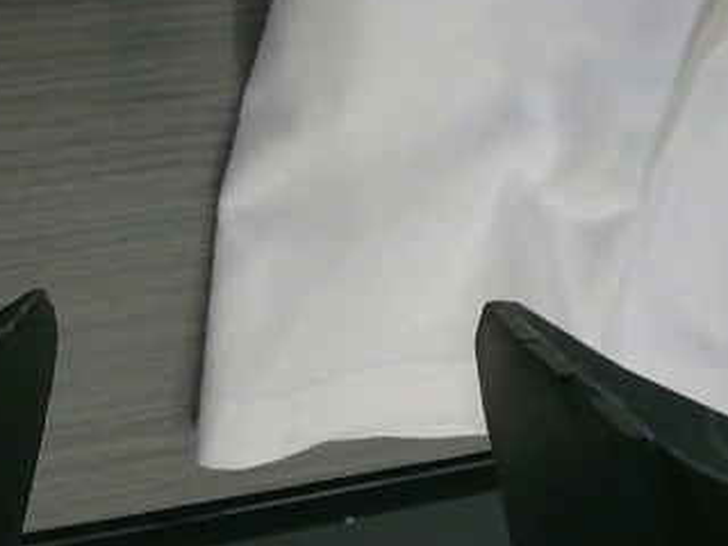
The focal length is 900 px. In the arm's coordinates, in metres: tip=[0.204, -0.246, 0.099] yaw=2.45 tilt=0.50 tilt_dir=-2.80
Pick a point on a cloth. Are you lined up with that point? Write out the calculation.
Cloth: at (642, 32)
Where the gripper would land: (183, 135)
Error right in the image ~ 0.127 m
Error up in the image ~ 0.019 m
Image right, in the arm's axes = (cos(yaw), sin(yaw)) = (cos(2.45), sin(2.45)) = (-0.770, 0.638)
Image up, in the arm's axes = (-sin(yaw), cos(yaw)) = (-0.638, -0.770)
Move = error right * image right + error up * image up = 0.127 * (-0.770, 0.638) + 0.019 * (-0.638, -0.770) = (-0.110, 0.066) m
Target = tip + move = (0.204, -0.246) + (-0.110, 0.066) = (0.094, -0.180) m
Distance to move = sqrt((-0.110)**2 + 0.066**2) = 0.128 m
Lined up (within 0.02 m)? 0.128 >= 0.02, so no
